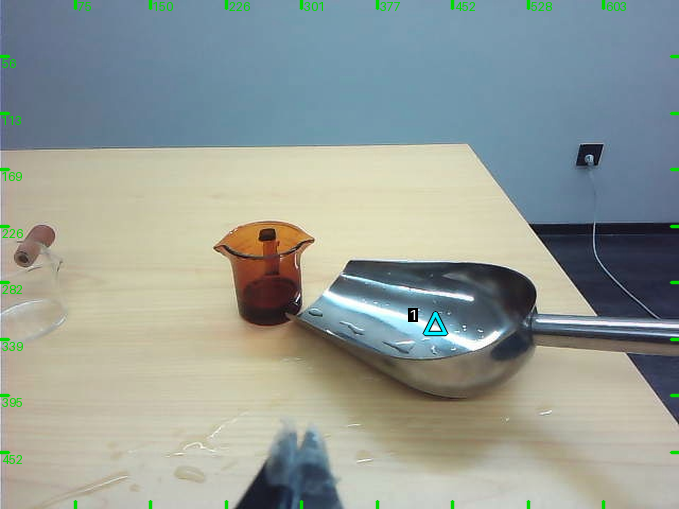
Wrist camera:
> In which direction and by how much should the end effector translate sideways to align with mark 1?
2.6 inches right.
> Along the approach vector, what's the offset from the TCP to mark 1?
7.7 inches.
